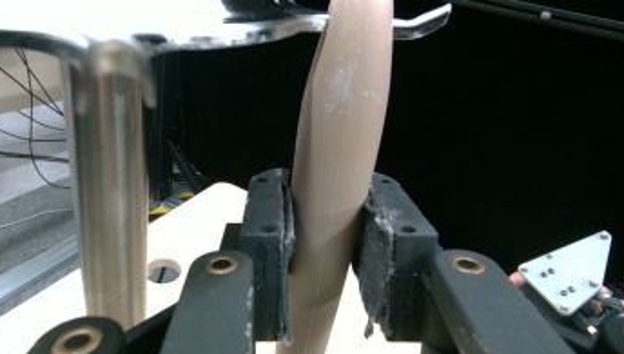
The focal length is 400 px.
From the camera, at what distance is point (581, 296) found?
33.5cm

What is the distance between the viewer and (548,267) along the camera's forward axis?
364 mm

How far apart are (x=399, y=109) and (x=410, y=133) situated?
7.7cm

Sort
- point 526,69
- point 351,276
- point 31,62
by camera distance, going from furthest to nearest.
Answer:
point 31,62, point 526,69, point 351,276

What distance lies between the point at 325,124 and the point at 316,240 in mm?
28

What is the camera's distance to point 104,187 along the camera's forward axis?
9.2cm

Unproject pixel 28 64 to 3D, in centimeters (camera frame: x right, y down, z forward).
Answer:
(-105.1, -41.6, 138.2)

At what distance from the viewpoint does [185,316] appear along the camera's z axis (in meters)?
0.055

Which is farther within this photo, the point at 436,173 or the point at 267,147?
the point at 267,147

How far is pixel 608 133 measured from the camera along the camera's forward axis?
0.995 metres

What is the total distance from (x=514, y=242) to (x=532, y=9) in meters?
0.631

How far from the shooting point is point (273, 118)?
1.372 meters

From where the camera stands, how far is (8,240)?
1313 millimetres

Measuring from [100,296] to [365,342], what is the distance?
1.485 feet

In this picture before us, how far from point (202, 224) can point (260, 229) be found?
1.908 ft

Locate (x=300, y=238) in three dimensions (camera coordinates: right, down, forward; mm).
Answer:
(-3, 15, 94)

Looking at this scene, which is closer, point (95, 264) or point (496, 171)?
point (95, 264)

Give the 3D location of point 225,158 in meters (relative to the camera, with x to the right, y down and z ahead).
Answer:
(-0.340, -0.071, 1.528)

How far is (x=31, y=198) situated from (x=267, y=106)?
3.430 ft

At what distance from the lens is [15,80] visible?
1380 mm

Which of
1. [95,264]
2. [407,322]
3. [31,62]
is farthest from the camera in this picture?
[31,62]

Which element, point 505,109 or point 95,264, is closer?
point 95,264

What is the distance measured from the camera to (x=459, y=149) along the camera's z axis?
1.145m
